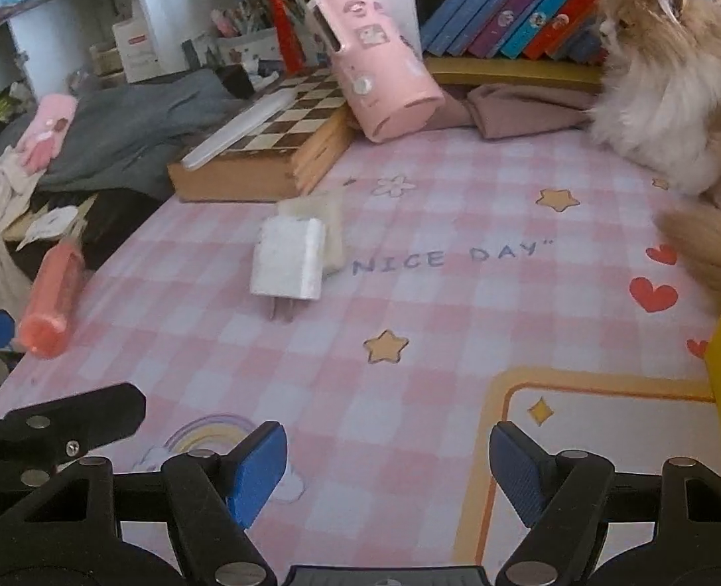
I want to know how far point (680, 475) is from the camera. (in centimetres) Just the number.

7.0

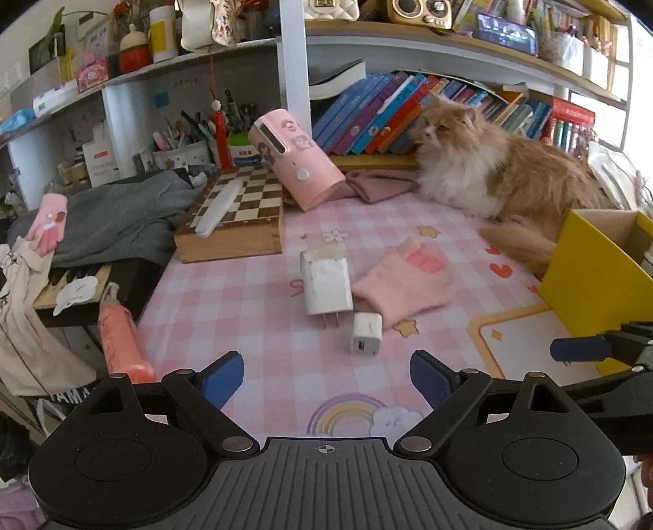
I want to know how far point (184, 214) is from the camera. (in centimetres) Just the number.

42.4

